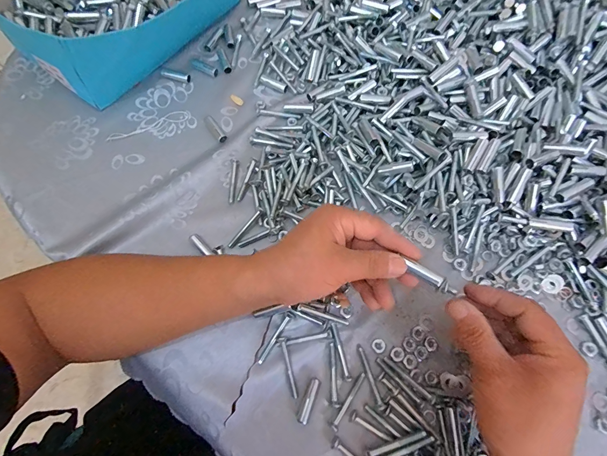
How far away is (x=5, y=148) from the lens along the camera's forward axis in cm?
41.6

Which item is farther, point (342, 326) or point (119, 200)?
point (119, 200)

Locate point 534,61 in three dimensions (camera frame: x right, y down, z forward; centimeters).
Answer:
(29.5, -21.2, 42.5)

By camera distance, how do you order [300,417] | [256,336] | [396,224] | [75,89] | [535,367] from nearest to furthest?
[535,367], [300,417], [256,336], [396,224], [75,89]

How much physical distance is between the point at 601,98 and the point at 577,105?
0.103ft

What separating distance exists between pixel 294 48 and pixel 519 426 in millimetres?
483

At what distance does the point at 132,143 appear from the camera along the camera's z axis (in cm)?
41.7

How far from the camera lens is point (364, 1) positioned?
0.46 metres

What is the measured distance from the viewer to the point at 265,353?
12.78 inches

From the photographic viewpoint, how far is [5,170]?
0.40 meters

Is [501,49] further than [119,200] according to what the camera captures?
Yes

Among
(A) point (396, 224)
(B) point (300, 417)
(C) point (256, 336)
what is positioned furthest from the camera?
(A) point (396, 224)

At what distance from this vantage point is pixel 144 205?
1.233ft

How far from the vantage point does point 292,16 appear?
0.49 m

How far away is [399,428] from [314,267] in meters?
0.17

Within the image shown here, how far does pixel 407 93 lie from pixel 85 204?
0.41m

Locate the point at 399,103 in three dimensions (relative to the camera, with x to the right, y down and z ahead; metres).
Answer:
(0.116, -0.151, 0.402)

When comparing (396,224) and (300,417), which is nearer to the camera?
(300,417)

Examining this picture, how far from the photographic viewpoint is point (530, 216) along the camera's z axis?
357 mm

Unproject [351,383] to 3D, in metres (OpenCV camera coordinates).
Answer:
(0.046, 0.150, 0.319)

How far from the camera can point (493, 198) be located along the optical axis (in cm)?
36.5

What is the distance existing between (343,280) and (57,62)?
0.41 m

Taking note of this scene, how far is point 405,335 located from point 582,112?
356 mm
